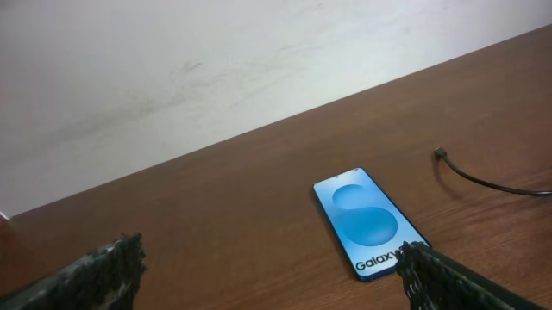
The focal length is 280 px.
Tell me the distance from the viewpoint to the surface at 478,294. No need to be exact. Approx. 6 cm.
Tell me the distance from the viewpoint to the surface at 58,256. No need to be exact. Approx. 44 cm.
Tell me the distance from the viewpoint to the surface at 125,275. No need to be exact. Approx. 9 cm.
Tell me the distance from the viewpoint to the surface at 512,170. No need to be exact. Approx. 31 cm.
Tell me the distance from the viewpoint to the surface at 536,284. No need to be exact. Approx. 22 cm.
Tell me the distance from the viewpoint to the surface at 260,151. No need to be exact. Approx. 54 cm.
